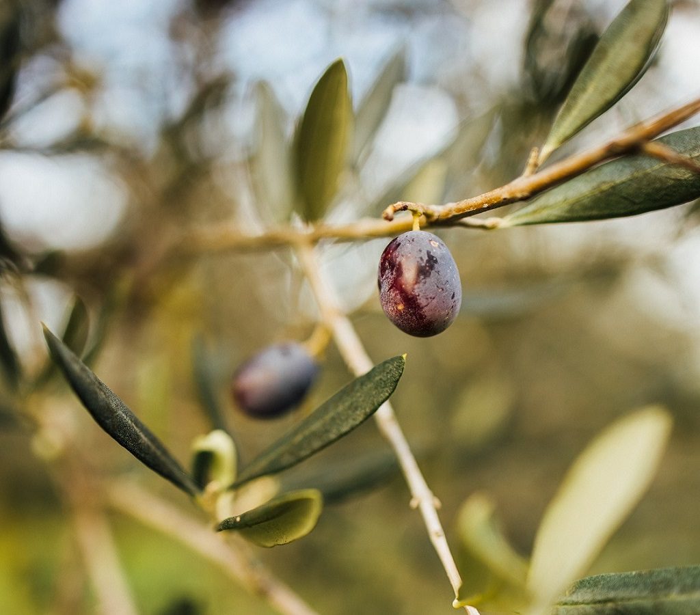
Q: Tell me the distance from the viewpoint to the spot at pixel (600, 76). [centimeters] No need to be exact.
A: Around 15 cm.
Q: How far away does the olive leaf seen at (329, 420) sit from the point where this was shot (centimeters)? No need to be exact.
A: Around 15 cm.
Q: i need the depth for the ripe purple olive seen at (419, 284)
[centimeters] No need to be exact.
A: Around 14 cm.
